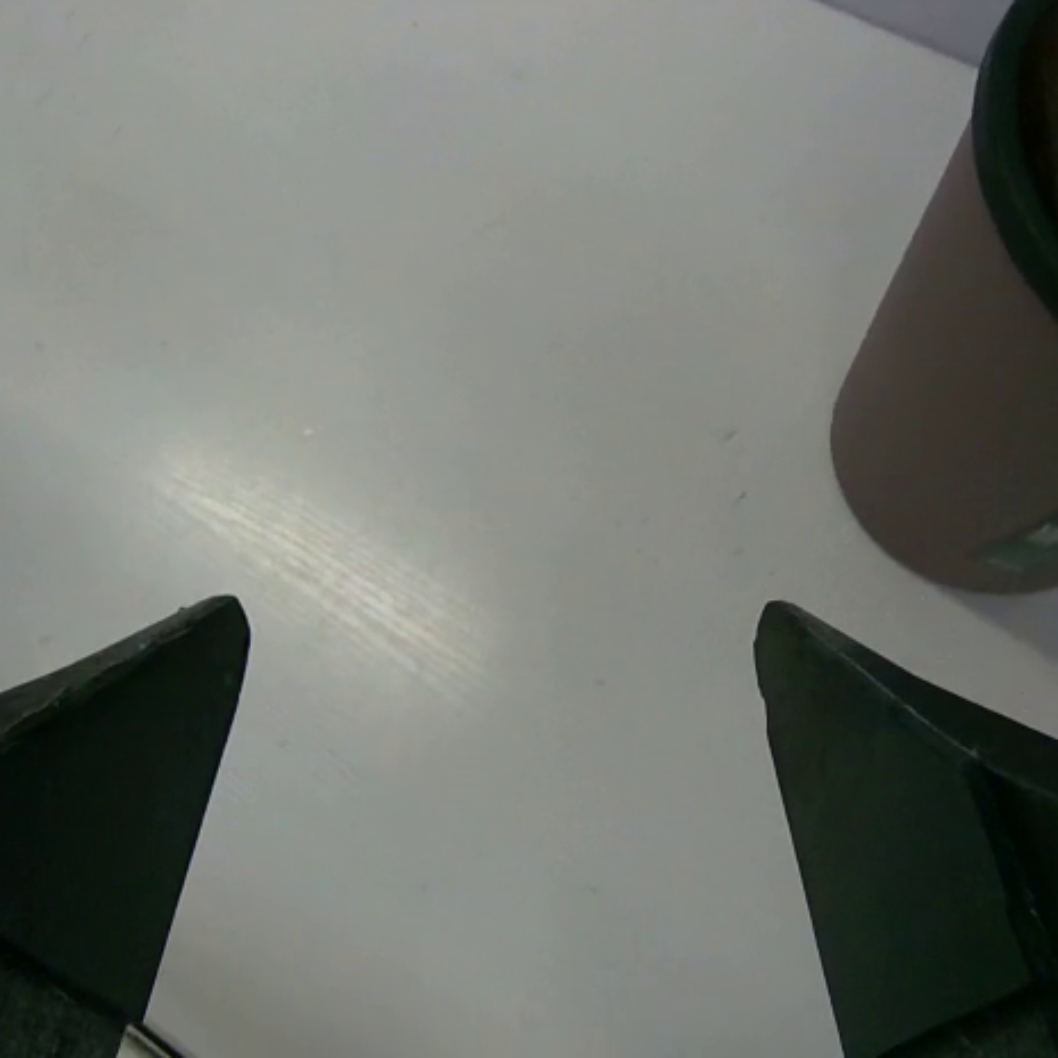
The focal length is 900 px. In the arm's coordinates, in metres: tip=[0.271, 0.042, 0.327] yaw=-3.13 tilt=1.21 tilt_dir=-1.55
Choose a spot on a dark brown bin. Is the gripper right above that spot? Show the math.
Dark brown bin: pixel (1025, 444)
Where the gripper would land: (545, 752)
Offset right in the image: about 0.163 m
Offset up in the image: about 0.084 m
Image right, in the arm's axes = (cos(yaw), sin(yaw)) = (cos(-3.13), sin(-3.13)) = (-1.000, -0.012)
Image up, in the arm's axes = (-sin(yaw), cos(yaw)) = (0.012, -1.000)
Move = offset right * image right + offset up * image up = 0.163 * (-1.000, -0.012) + 0.084 * (0.012, -1.000) = (-0.162, -0.086) m
Target = tip + move = (0.271, 0.042) + (-0.162, -0.086) = (0.109, -0.044) m
Distance to move = sqrt((-0.162)^2 + (-0.086)^2) = 0.183 m
Lined up (within 0.02 m)? 0.183 >= 0.02, so no
